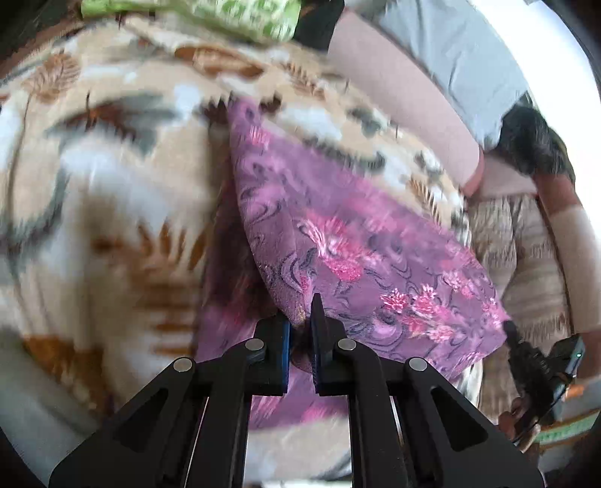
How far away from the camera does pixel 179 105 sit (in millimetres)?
195

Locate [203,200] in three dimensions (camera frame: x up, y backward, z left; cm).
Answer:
(3.9, -17.9, 7.8)

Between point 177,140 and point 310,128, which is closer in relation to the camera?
point 177,140

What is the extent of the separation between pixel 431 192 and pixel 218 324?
0.548 meters

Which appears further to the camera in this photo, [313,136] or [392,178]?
[392,178]

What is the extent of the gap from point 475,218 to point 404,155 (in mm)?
360

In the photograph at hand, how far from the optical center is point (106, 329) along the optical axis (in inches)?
4.16

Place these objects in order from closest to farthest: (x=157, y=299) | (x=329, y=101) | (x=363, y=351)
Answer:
(x=363, y=351) < (x=157, y=299) < (x=329, y=101)

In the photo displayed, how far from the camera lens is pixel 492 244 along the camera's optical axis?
51.8cm

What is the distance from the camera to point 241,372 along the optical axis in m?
0.064

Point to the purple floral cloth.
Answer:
(338,232)

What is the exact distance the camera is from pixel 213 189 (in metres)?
0.188

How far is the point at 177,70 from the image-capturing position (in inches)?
8.12

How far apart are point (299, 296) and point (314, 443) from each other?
166 mm

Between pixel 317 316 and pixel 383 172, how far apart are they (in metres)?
0.358

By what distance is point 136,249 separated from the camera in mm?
134

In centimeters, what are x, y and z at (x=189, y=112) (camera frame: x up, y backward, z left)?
(14.5, -19.9, 11.7)

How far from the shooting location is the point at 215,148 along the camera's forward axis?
203 mm
